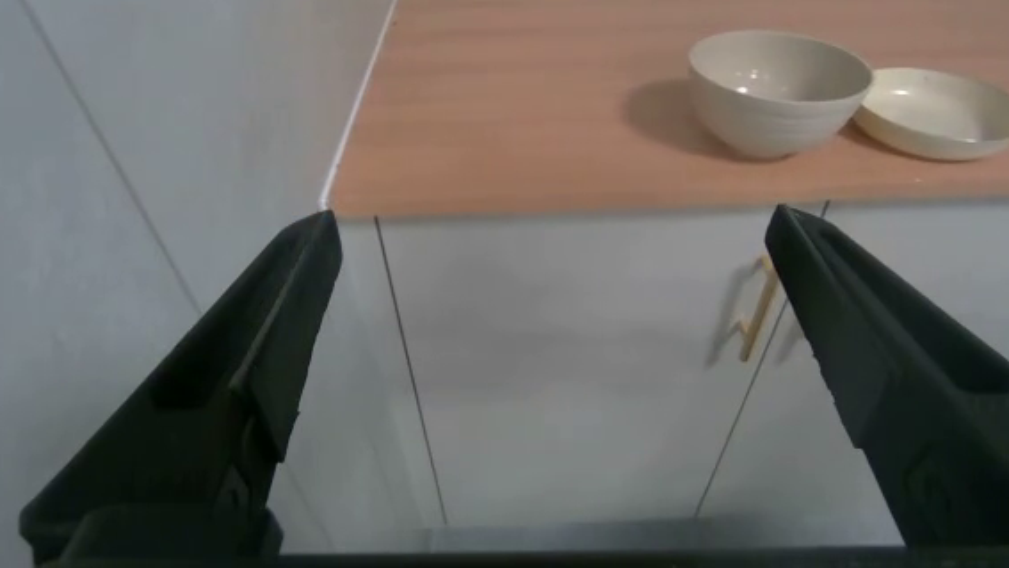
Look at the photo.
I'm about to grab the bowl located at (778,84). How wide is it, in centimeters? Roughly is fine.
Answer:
14 cm.
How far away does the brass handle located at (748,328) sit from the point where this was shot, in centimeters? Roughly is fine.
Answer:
59 cm.
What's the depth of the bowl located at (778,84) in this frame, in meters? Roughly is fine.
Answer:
0.54 m.
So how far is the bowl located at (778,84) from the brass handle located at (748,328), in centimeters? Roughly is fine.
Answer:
24 cm.
